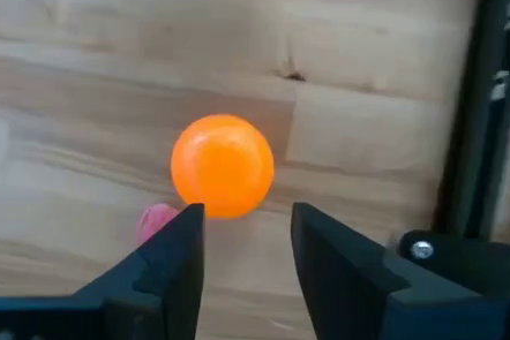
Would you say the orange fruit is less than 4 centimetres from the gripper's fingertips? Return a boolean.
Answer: false
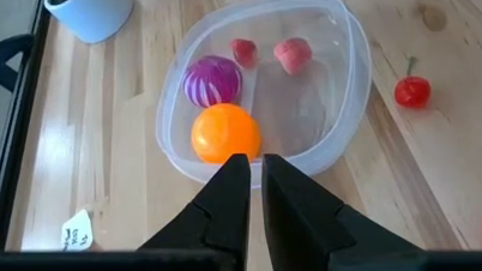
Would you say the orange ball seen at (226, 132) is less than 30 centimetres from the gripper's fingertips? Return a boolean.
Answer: true
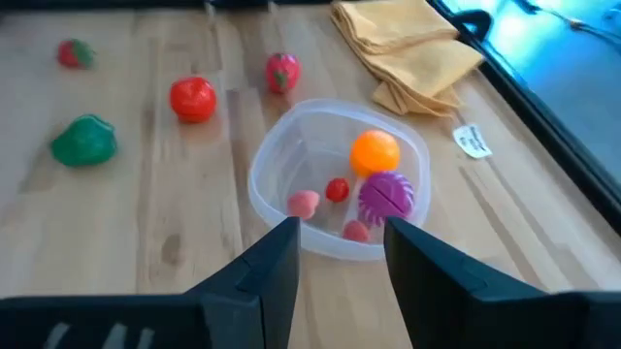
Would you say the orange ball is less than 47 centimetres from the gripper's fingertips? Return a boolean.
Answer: true
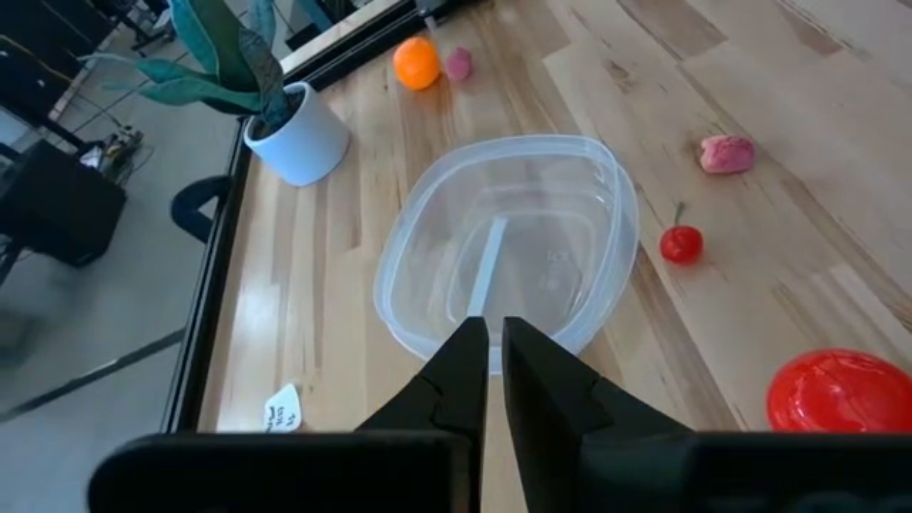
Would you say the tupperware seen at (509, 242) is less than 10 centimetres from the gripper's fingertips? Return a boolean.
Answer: false
